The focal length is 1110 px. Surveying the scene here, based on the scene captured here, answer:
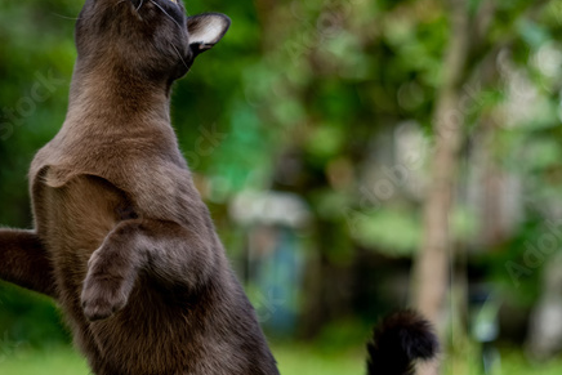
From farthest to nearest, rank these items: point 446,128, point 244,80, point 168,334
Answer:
point 244,80
point 446,128
point 168,334

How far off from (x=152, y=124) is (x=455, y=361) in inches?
211

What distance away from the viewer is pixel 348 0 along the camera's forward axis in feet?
38.1

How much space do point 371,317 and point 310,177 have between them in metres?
1.90

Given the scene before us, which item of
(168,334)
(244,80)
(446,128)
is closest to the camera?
(168,334)

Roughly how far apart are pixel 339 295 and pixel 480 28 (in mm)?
7998

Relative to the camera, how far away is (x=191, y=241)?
2.26 metres

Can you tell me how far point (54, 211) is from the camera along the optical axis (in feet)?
7.80

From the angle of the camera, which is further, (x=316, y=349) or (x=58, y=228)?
(x=316, y=349)

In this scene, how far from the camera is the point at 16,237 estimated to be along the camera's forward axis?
2535mm

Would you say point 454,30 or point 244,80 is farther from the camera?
point 244,80

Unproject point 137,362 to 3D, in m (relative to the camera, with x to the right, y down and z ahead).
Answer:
(-0.31, 0.38, 2.38)

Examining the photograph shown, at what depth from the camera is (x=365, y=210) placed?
39.3 feet

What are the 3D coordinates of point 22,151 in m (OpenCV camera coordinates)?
(-2.76, -0.39, 11.87)

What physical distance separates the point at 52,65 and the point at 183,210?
9.61 m

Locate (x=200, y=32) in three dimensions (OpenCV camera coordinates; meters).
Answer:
(-0.19, -0.37, 2.64)

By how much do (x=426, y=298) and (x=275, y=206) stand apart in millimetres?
8420

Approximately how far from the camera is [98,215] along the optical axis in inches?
91.5

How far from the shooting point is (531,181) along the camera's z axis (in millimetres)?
11760

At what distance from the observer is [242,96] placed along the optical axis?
10.9 metres

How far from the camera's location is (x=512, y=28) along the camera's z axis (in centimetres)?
566

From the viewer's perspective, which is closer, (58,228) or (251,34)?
(58,228)

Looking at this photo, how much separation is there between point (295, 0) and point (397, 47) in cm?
118
